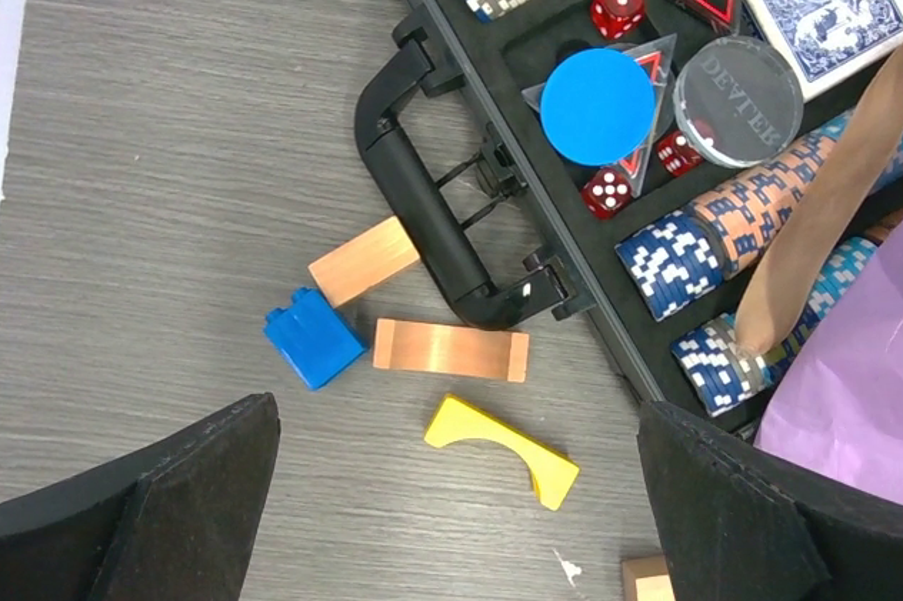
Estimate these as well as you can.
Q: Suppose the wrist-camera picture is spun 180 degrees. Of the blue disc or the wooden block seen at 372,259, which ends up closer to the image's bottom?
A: The blue disc.
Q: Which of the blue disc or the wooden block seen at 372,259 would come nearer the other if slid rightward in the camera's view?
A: The wooden block.
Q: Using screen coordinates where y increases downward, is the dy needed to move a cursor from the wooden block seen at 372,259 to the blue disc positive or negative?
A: Negative.
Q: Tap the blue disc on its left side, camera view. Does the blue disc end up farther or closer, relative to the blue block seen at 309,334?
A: Farther.
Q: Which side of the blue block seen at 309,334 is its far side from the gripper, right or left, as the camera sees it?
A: Left.
